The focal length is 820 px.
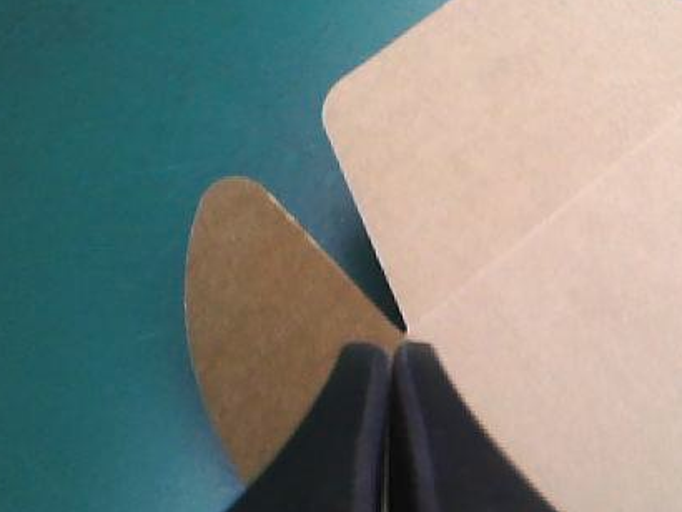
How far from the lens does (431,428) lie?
94 mm

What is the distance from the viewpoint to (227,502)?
1.143 ft

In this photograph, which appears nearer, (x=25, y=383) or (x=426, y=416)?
(x=426, y=416)

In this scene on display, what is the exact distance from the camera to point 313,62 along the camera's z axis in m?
0.421

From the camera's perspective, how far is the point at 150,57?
42.6cm

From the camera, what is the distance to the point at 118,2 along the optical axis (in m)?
0.439

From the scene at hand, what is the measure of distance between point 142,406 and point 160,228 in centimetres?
8.2

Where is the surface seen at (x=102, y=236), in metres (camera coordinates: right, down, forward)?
(-0.112, -0.009, 0.393)

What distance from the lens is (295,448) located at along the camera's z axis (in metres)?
0.091

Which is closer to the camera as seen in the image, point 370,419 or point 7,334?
point 370,419

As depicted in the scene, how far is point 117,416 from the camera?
0.364 metres

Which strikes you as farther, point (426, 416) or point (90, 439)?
point (90, 439)

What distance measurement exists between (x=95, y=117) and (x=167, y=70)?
4.3 cm

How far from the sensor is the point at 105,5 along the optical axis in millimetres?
439

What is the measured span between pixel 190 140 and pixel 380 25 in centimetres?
11.7

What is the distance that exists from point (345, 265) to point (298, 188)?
46 millimetres

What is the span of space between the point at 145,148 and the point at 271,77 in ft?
0.239

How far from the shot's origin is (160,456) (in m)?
0.357

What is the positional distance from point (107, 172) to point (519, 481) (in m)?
0.351

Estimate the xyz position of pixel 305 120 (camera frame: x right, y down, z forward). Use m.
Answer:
(-0.018, -0.068, 0.409)

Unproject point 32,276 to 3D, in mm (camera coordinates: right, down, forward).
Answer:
(-141, 9, 388)
